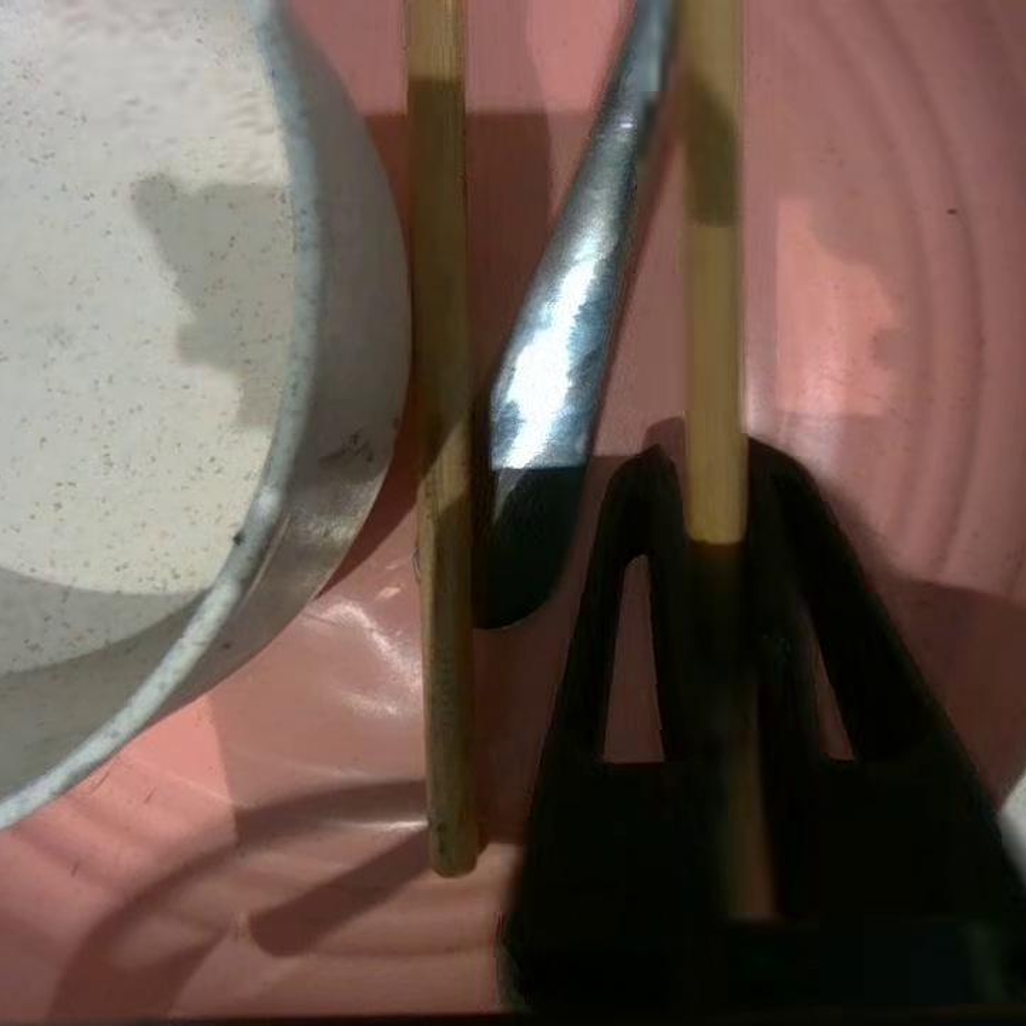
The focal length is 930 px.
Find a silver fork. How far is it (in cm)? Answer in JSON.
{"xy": [566, 327], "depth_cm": 13.0}
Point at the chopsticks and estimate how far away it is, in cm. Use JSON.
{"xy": [707, 285], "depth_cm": 11.4}
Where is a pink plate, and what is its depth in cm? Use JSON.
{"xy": [979, 358], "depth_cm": 12.6}
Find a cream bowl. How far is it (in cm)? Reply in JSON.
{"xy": [10, 358], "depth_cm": 13.9}
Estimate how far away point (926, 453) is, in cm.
13.0
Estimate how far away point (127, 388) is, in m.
0.139
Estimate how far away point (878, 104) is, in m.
0.127
